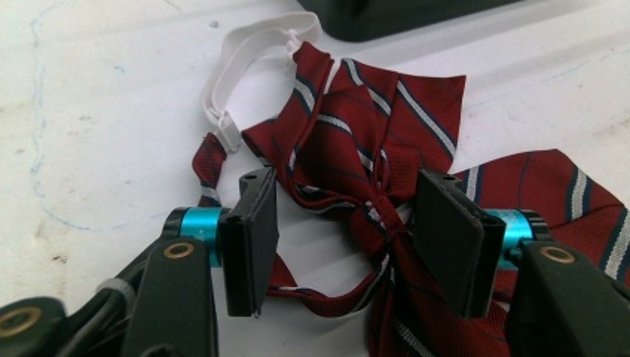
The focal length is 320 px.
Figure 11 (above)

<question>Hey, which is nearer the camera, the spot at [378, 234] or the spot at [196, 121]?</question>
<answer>the spot at [378, 234]</answer>
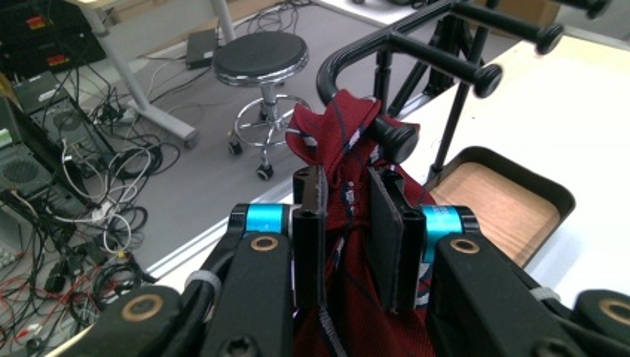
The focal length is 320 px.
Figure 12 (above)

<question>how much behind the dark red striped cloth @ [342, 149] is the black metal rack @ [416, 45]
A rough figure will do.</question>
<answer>~4 cm</answer>
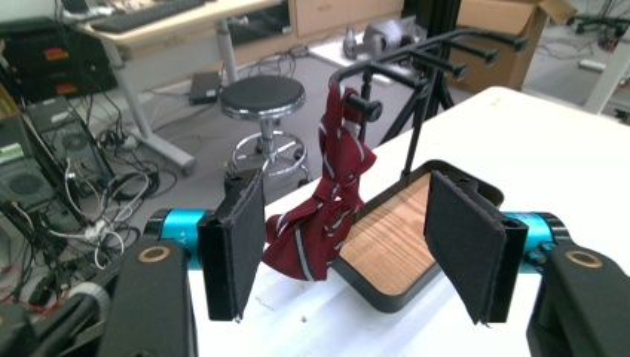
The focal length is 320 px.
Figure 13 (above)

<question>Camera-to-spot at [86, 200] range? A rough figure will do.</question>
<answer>~139 cm</answer>
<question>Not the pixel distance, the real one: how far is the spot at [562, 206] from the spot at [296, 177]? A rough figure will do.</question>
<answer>~117 cm</answer>
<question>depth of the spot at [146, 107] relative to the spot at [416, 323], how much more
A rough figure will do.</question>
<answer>~179 cm</answer>
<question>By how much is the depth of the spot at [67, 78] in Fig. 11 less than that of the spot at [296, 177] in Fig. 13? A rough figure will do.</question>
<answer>133 cm</answer>
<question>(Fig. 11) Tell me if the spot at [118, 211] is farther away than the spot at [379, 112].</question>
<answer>nope</answer>
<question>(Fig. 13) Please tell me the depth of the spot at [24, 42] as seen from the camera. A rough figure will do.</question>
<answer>~194 cm</answer>
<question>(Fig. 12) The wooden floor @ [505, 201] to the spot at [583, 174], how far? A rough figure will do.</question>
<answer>~10 cm</answer>
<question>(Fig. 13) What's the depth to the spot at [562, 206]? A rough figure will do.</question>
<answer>~38 cm</answer>
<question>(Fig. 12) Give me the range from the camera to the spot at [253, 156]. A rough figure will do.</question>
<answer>~138 cm</answer>
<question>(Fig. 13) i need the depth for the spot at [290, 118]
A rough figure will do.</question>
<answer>~192 cm</answer>
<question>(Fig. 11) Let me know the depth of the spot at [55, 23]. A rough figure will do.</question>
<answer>~18 cm</answer>
